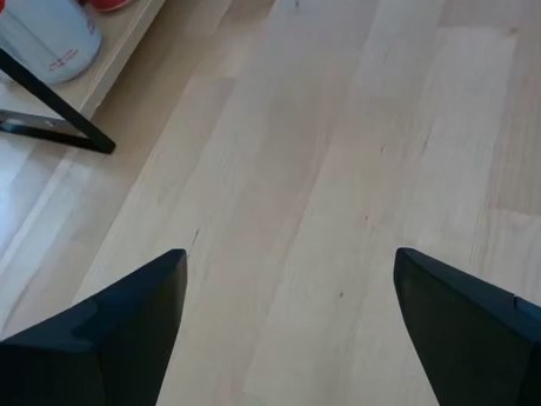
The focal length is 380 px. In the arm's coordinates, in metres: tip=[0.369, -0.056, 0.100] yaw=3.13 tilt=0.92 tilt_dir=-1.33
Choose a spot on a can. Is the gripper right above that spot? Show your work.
Can: at (26, 13)
Where the gripper would land: (334, 333)
Gap right in the image ~ -0.168 m
Gap up in the image ~ 0.195 m
Image right, in the arm's axes = (cos(yaw), sin(yaw)) = (cos(3.13), sin(3.13)) = (-1.000, 0.012)
Image up, in the arm's axes = (-sin(yaw), cos(yaw)) = (-0.012, -1.000)
Move = gap right * image right + gap up * image up = -0.168 * (-1.000, 0.012) + 0.195 * (-0.012, -1.000) = (0.166, -0.197) m
Target = tip + move = (0.369, -0.056) + (0.166, -0.197) = (0.535, -0.253) m
Distance to move = sqrt(0.166**2 + (-0.197)**2) = 0.258 m
Lined up (within 0.02 m)? 0.258 >= 0.02, so no
